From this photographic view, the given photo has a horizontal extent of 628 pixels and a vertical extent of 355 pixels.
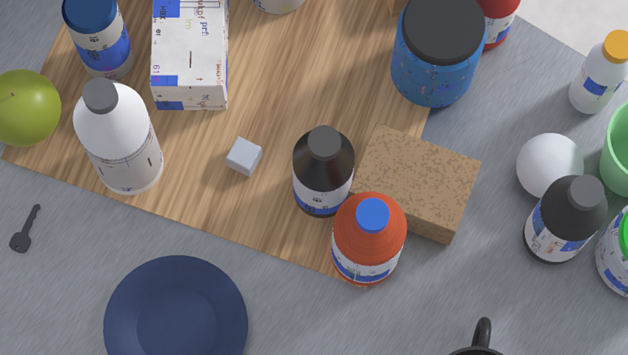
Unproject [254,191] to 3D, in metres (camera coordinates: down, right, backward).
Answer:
(0.015, -0.061, -1.279)

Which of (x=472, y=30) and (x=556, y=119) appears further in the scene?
(x=556, y=119)

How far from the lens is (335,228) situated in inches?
45.61

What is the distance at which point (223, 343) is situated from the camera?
48.32 inches

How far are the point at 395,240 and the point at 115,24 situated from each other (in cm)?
33.9

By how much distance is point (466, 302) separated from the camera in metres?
1.251

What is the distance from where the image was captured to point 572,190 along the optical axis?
3.647ft

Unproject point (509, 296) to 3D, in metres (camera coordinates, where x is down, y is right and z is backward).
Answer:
(0.119, 0.195, -1.253)

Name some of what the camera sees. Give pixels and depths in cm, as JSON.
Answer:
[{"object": "block", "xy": [244, 156], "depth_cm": 126.2}, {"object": "can", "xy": [99, 37], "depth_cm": 120.0}]

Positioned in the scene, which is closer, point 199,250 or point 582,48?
point 199,250

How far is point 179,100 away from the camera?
1277mm

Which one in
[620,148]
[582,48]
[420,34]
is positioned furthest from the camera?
[582,48]

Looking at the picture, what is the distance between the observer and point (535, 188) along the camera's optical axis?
48.82 inches

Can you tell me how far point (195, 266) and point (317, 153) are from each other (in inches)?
8.04

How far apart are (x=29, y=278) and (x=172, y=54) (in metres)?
0.266

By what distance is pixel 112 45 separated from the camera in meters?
1.230

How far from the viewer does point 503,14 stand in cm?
124.3

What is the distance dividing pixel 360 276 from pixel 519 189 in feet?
0.653
